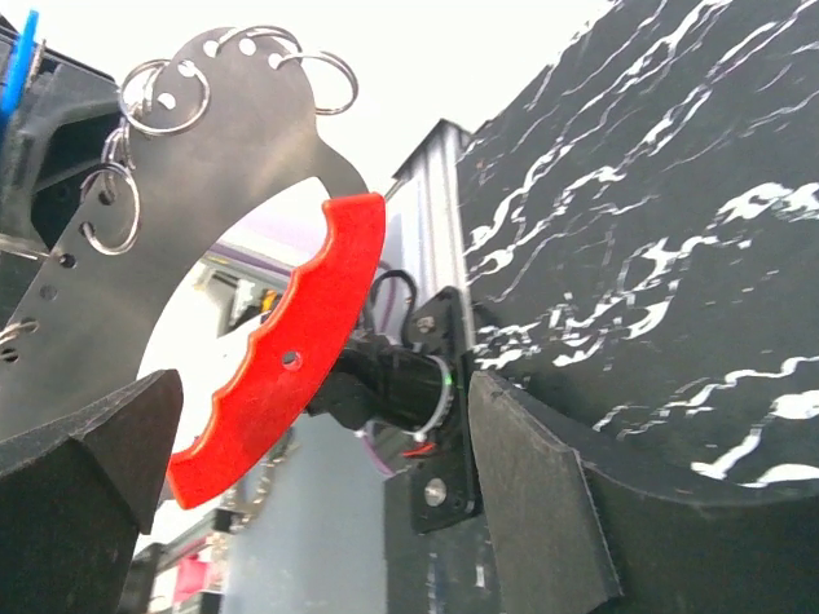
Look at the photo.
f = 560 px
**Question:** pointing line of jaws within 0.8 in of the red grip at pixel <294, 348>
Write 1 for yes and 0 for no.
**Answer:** 1

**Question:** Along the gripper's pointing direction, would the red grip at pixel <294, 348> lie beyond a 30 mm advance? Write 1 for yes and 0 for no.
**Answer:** 0

